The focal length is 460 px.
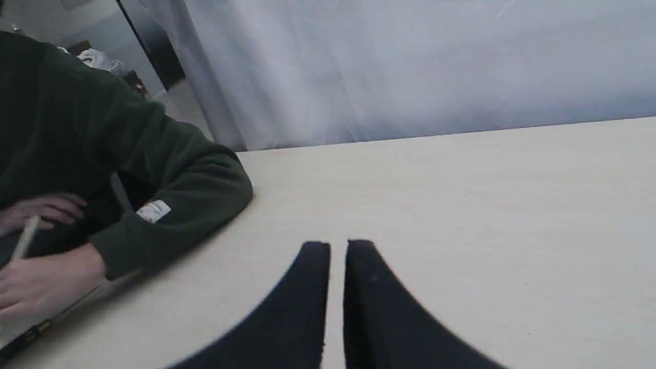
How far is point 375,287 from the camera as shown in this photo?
90 mm

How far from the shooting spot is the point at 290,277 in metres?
0.09

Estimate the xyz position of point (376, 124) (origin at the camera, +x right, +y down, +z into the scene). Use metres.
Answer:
(0.089, -0.091, 0.856)

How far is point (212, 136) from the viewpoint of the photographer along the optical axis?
1.08 metres

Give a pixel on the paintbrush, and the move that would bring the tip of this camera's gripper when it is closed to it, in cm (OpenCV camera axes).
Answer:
(26, 237), offset (-43.8, 6.7, 54.4)

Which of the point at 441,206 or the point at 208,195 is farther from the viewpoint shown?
the point at 208,195

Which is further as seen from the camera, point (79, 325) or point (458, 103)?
point (458, 103)

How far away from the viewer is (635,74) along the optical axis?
2.055 feet

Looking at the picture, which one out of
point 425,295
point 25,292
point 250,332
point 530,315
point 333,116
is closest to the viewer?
point 250,332

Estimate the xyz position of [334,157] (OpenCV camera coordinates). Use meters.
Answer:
(0.010, -0.029, 0.836)

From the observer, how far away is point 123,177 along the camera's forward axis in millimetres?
837

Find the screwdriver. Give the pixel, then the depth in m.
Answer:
(39,329), 0.656 m

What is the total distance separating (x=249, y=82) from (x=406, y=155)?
375 millimetres

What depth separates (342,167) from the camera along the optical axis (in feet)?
2.59

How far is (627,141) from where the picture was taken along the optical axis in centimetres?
58.6

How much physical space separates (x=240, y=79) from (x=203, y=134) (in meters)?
0.20

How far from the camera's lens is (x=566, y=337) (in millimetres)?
387

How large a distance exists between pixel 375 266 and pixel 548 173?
0.55 m

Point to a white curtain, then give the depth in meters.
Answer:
[410,67], 0.763 meters

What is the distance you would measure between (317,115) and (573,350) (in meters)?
0.63
